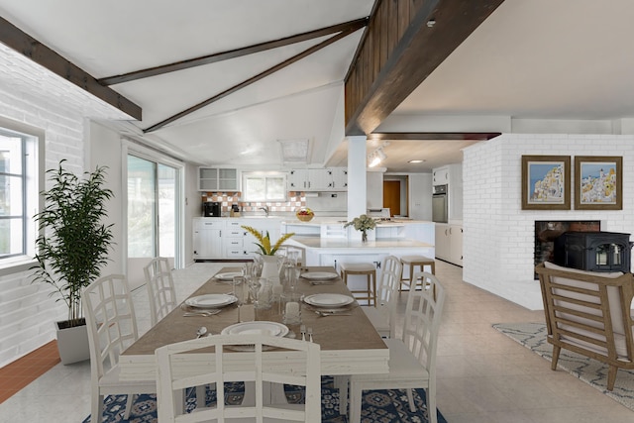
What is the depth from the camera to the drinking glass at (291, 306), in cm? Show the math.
Edge pixels: (290, 291), (292, 325)
Physical size across the view ≈ 15.7 cm
Size in the image = √((292 - 290)² + (325 - 291)²) = 34 px
Focal length ≈ 360 px
Depth = focal length × physical size / size in the image = 360 × 15.7 / 34 = 166.2 cm
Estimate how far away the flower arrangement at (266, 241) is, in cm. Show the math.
Edge pixels: (241, 226), (294, 234)
Physical size across the view ≈ 34.9 cm
Size in the image = √((294 - 241)² + (234 - 226)²) = 54 px
Depth = focal length × physical size / size in the image = 360 × 34.9 / 54 = 232.7 cm
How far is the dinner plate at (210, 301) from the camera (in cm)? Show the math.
Edge pixels: (184, 303), (237, 299)
Physical size across the view ≈ 29.3 cm
Size in the image = √((237 - 184)² + (303 - 299)²) = 53 px
Depth = focal length × physical size / size in the image = 360 × 29.3 / 53 = 199.0 cm
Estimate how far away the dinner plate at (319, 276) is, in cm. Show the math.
Edge pixels: (300, 276), (338, 275)
Physical size across the view ≈ 28.2 cm
Size in the image = √((338 - 300)² + (276 - 275)²) = 38 px
Depth = focal length × physical size / size in the image = 360 × 28.2 / 38 = 267.2 cm
